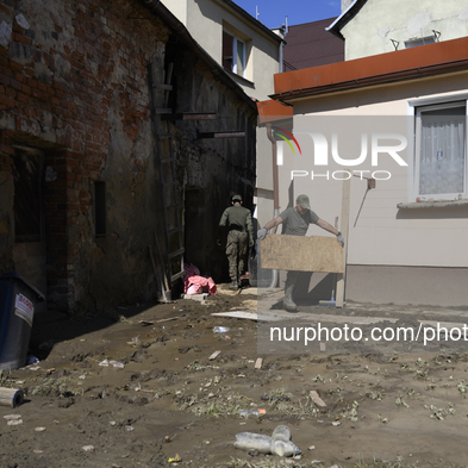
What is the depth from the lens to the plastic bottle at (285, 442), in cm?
250.7
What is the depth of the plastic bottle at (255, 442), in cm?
257.8
